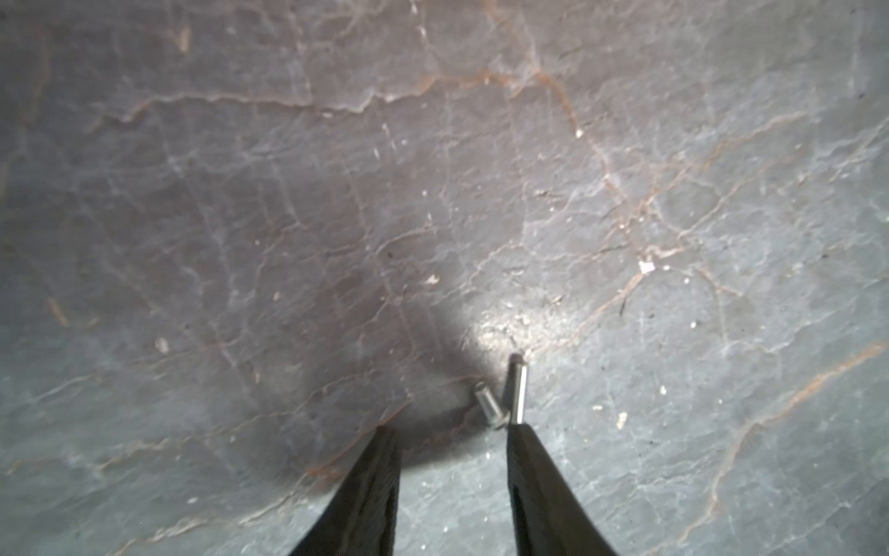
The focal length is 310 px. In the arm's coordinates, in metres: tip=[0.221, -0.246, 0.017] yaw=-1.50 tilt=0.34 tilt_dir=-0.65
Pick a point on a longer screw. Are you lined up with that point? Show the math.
Longer screw: at (517, 392)
Where the gripper would land: (443, 432)
Error right in the picture: about 0.025 m
Error up in the picture: about 0.010 m
Picture right, in the arm's axes = (cos(yaw), sin(yaw)) = (cos(-1.50), sin(-1.50)) = (0.071, -0.997)
Picture up, in the arm's axes = (-sin(yaw), cos(yaw)) = (0.997, 0.071)
Move = error right * picture right + error up * picture up = 0.025 * (0.071, -0.997) + 0.010 * (0.997, 0.071) = (0.012, -0.024) m
Goal = tip + move = (0.221, -0.246) + (0.012, -0.024) = (0.233, -0.270) m
Distance to move = sqrt(0.012^2 + (-0.024)^2) = 0.027 m
Lined up (within 0.02 m)? 0.027 >= 0.02, so no
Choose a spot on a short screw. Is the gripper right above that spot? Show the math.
Short screw: at (487, 405)
Where the gripper would land: (443, 432)
Error right in the picture: about 0.015 m
Error up in the picture: about 0.007 m
Picture right, in the arm's axes = (cos(yaw), sin(yaw)) = (cos(-1.50), sin(-1.50)) = (0.071, -0.997)
Picture up, in the arm's axes = (-sin(yaw), cos(yaw)) = (0.997, 0.071)
Move = error right * picture right + error up * picture up = 0.015 * (0.071, -0.997) + 0.007 * (0.997, 0.071) = (0.008, -0.014) m
Goal = tip + move = (0.221, -0.246) + (0.008, -0.014) = (0.229, -0.260) m
Distance to move = sqrt(0.008^2 + (-0.014)^2) = 0.016 m
Lined up (within 0.02 m)? 0.016 < 0.02, so yes
